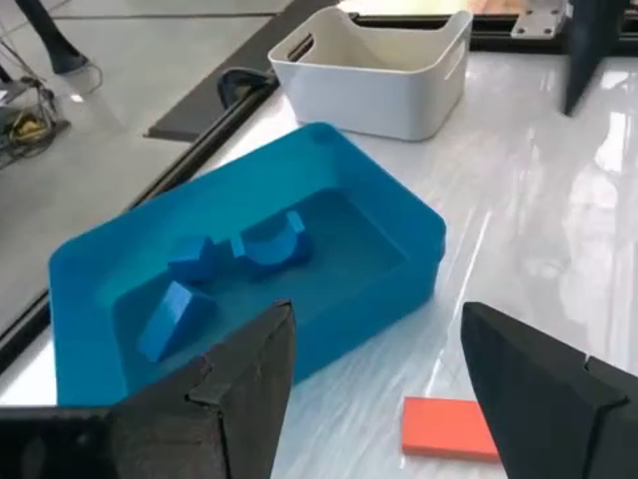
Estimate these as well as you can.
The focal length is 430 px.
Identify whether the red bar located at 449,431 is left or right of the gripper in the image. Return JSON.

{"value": "right"}

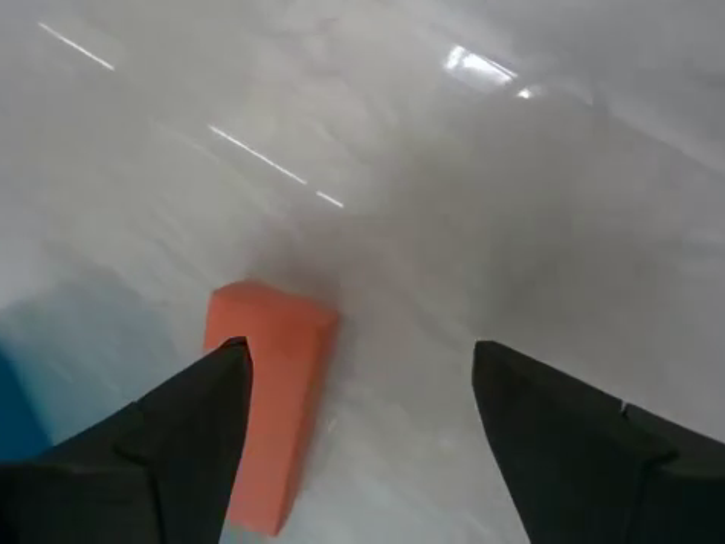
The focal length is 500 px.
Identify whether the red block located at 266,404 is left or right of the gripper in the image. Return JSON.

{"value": "left"}

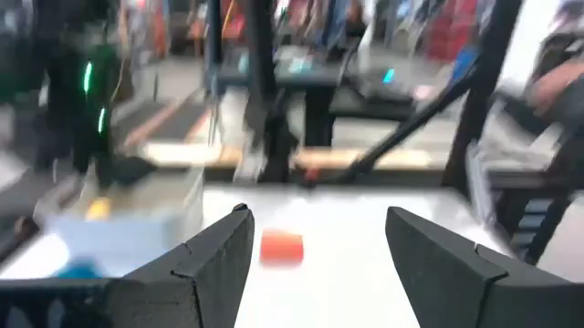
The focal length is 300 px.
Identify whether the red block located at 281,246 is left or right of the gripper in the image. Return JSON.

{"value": "left"}

